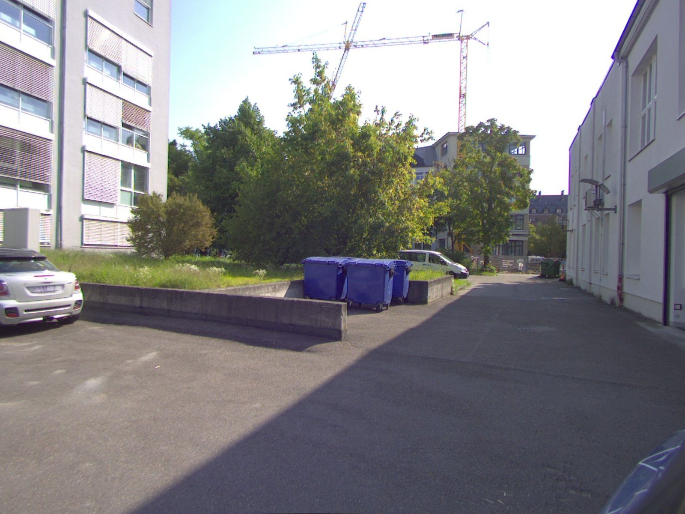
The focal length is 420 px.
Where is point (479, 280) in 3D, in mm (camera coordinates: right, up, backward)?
(8474, -1429, -27231)

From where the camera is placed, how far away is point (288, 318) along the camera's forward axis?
7135mm

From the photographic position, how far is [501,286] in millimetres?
23103

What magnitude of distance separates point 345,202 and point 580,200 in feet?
52.4

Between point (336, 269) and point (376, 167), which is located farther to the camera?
point (376, 167)

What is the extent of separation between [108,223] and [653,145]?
2193 cm

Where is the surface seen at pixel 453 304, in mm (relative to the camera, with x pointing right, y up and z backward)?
(3342, -1384, -13259)

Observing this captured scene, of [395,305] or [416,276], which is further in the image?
[416,276]

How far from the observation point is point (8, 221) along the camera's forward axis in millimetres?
10646

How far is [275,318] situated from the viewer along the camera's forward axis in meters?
7.23

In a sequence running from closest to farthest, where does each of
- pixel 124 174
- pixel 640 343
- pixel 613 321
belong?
pixel 640 343
pixel 613 321
pixel 124 174

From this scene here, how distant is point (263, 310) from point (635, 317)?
33.3ft

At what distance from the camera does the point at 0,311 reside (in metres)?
6.31

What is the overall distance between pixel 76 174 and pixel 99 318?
45.5ft

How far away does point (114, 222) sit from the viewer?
2084cm

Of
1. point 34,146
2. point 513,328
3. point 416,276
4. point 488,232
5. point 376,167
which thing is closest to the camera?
point 513,328

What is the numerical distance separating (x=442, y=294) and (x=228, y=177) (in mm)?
21590

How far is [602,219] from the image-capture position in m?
19.7

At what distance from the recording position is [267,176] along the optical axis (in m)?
17.0

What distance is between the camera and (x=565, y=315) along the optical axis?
39.0 ft

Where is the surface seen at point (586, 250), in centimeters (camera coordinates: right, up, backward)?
(1282, 32, -2346)

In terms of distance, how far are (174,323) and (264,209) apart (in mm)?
9768

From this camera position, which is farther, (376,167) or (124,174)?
(124,174)
